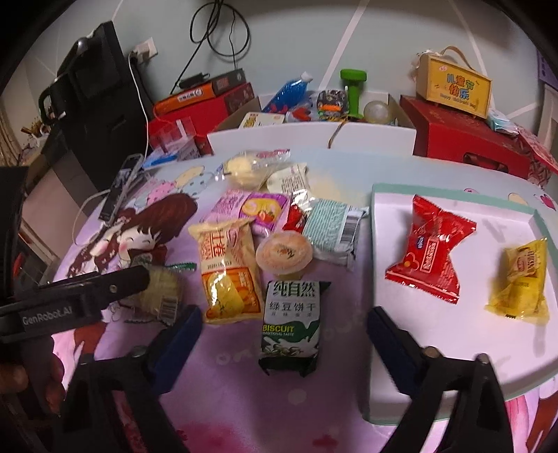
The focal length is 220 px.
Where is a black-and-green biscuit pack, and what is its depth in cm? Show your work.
Location: (291, 328)
Opposite edges: (262, 323), (319, 330)
Apparent size = sqrt((319 - 262)**2 + (330 - 323)**2) = 57 px
Physical size ~ 4.0 cm
Depth = focal length * physical size / apparent size = 220 * 4.0 / 57 = 15.4 cm
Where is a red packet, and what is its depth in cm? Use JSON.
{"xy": [431, 251], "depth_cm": 14.5}
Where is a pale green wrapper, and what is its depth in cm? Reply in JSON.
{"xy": [333, 232], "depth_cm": 19.5}
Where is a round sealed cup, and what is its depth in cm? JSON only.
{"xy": [284, 253], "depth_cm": 18.0}
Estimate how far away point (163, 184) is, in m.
0.365
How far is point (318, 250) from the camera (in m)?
0.195
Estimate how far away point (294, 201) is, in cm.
23.8
